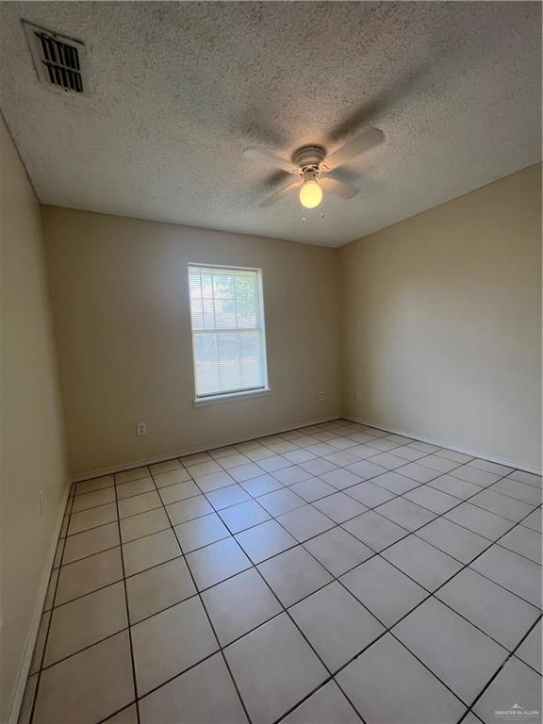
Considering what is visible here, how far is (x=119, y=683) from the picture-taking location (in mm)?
1046

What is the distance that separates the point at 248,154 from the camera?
5.30 feet

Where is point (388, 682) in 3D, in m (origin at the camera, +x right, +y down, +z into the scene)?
(0.42, 1.14, 1.02)

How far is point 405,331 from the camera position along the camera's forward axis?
10.9 ft

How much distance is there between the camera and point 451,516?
1.91 metres

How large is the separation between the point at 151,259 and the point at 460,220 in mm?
3060

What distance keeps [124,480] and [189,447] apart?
28.2 inches

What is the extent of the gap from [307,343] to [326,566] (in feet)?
9.15

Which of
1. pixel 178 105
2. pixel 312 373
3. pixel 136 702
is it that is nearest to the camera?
pixel 136 702

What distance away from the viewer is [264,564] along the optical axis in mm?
1581

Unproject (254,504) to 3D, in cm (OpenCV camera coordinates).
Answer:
(-13, 108, 216)

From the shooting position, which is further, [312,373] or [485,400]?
[312,373]

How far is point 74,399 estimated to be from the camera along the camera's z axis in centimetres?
263

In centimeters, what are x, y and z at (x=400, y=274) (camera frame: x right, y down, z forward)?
(151, -102, 333)

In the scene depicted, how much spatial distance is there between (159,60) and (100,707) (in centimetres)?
254

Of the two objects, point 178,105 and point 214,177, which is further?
point 214,177

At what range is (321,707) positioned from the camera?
95cm

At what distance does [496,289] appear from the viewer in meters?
2.54

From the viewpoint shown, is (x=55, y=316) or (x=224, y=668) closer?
(x=224, y=668)

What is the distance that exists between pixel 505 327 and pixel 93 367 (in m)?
3.77

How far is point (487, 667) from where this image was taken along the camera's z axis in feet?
3.45

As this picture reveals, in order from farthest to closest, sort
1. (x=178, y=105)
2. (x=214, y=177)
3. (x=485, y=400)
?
(x=485, y=400), (x=214, y=177), (x=178, y=105)

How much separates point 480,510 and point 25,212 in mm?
3660
